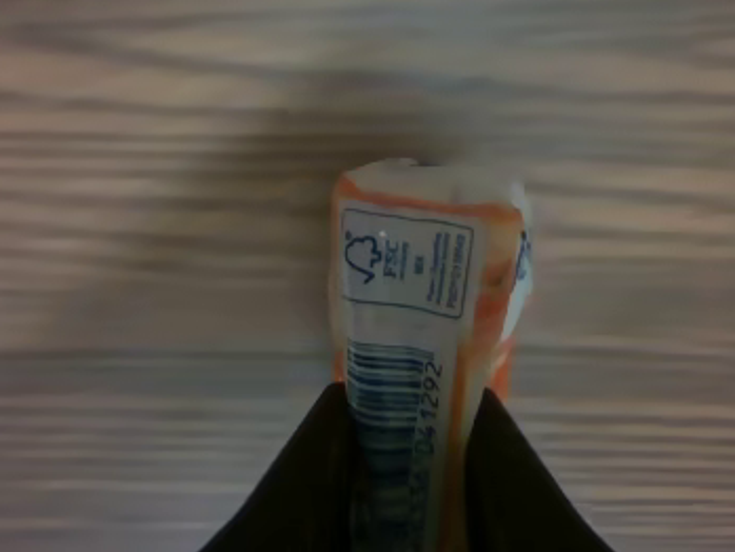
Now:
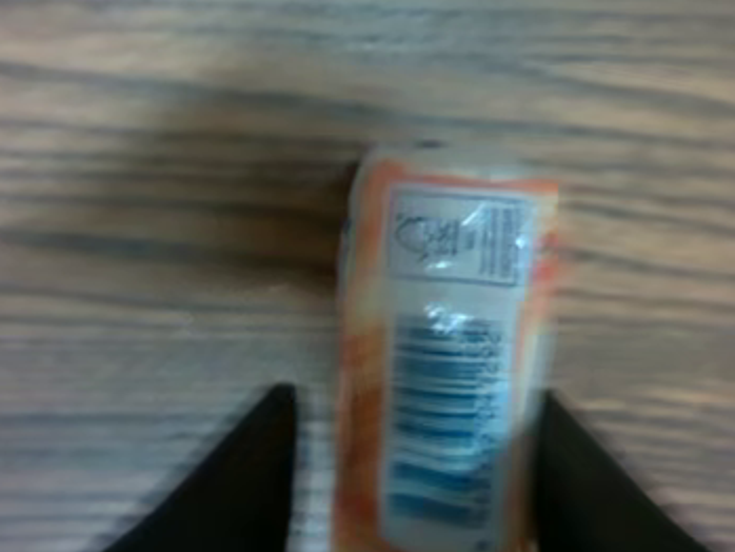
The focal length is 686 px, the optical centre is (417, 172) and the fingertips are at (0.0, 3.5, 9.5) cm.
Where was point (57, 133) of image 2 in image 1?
[209, 118]
